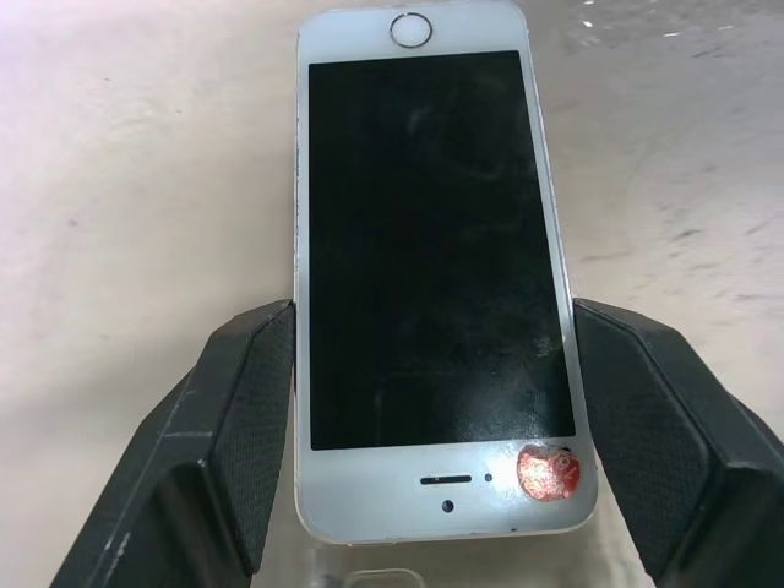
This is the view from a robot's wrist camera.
Input: The red sticker width, in centimetres? Just the number.
Output: 1.2
Input: Camera-to-red sticker range, in centimetres? Just the number.
Output: 9.0
